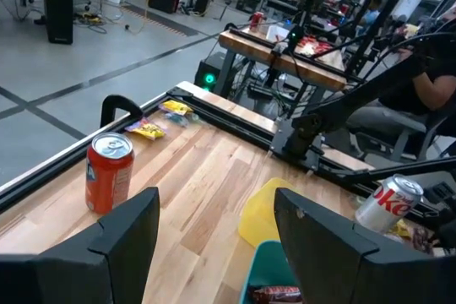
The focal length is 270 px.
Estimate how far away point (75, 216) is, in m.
0.42
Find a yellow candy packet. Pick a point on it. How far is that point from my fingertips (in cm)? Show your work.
Where the fingertips would meet: at (220, 202), depth ~ 11.0 cm
Yellow candy packet: at (143, 127), depth ~ 62.7 cm
Ahead = object depth - fingertip depth = 62.7 - 11.0 = 51.7 cm
Right of the fingertips ~ -12.7 cm
Down from the fingertips ~ -8.1 cm
Distance = sqrt(ahead**2 + right**2 + down**2) = sqrt(51.7**2 + (-12.7)**2 + (-8.1)**2) = 53.8 cm
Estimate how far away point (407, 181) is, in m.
0.52
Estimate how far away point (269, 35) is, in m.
1.77
